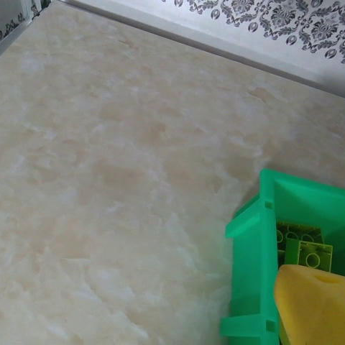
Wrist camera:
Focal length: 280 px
Query: How much lateral travel brings the tool tip in line with the yellow-green bricks at (x=305, y=251)? No need to be exact. Reply in plain English.
Result: I'd say 16 cm right.
Query: What advance is still needed to bring the fingertips level with the yellow-green bricks at (x=305, y=251)? No need to be exact. Reply in plain English.
Result: It's 13 cm.
